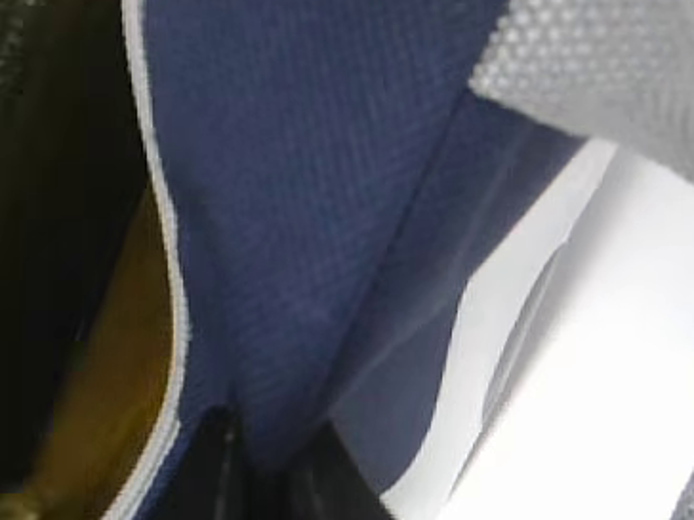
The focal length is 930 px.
Of the surface at column 237, row 402 and the surface at column 466, row 467, which lies nearer to the camera?
=> The surface at column 237, row 402.
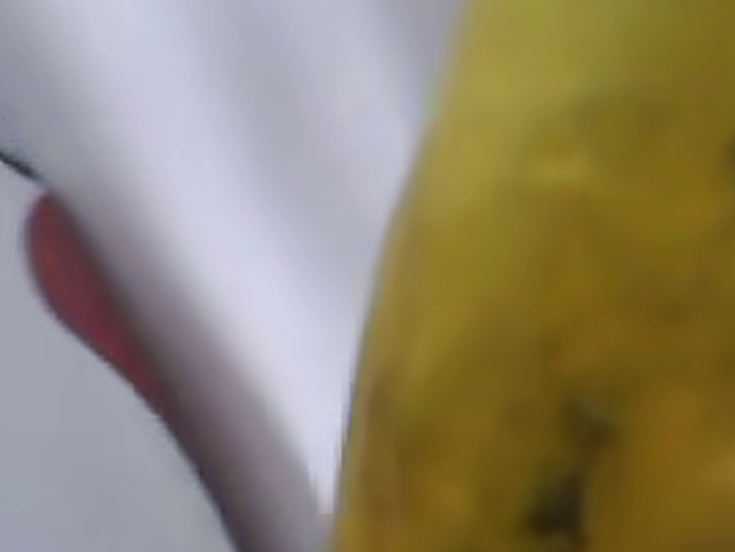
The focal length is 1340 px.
Of the surface at column 422, row 17 and the surface at column 310, row 501, which lies nearer to the camera?
=> The surface at column 422, row 17.
